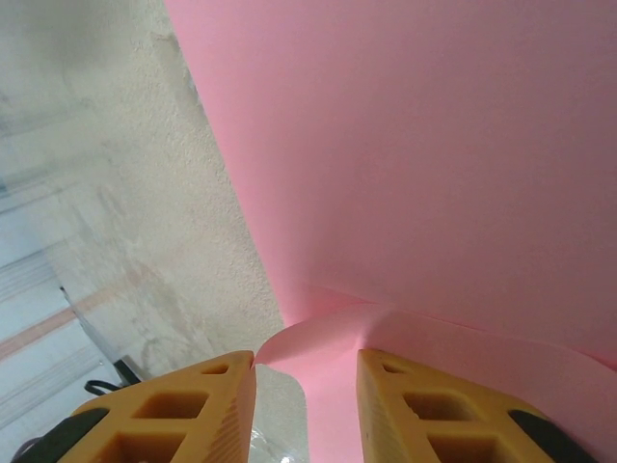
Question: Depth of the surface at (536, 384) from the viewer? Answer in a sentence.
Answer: The depth is 6.2 cm.

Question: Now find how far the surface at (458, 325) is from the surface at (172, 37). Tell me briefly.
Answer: Roughly 8.7 cm in a straight line.

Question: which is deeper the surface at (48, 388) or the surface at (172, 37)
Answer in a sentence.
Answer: The surface at (48, 388) is further away.

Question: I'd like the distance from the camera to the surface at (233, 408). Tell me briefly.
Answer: Around 7.0 cm.

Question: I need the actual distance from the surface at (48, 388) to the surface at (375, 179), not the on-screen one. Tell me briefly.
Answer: 73.9 cm or so.

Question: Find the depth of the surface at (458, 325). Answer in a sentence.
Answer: The camera is 6.8 cm from the surface at (458, 325).

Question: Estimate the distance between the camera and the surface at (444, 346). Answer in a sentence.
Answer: I'd estimate 7.2 cm.

